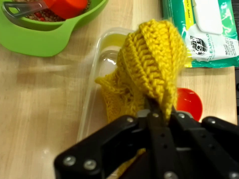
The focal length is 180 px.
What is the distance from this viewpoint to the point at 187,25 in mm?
312

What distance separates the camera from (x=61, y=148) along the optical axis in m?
0.292

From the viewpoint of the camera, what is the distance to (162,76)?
0.143 meters

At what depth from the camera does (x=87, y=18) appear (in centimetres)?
25.0

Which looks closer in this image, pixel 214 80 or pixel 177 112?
pixel 177 112

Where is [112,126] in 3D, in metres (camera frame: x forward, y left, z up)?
(0.112, 0.004, -0.023)

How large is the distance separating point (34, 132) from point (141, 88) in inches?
8.37

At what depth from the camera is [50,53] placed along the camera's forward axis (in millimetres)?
230

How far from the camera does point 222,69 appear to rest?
0.376 meters

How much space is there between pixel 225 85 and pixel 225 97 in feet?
0.085

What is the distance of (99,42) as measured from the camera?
26.0 centimetres

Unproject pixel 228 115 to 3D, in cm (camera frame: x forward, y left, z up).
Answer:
(36.4, -22.2, -5.2)

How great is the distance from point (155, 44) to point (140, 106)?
54 millimetres

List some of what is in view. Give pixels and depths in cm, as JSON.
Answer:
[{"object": "cloth", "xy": [151, 57], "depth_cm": 15.0}, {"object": "bowl", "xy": [33, 41], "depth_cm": 22.4}, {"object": "scoop", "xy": [68, 7], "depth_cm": 26.7}]

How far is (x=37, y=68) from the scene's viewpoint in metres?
0.300

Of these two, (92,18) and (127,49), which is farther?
(92,18)

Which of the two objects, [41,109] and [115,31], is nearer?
[115,31]

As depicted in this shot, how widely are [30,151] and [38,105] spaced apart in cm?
7.0
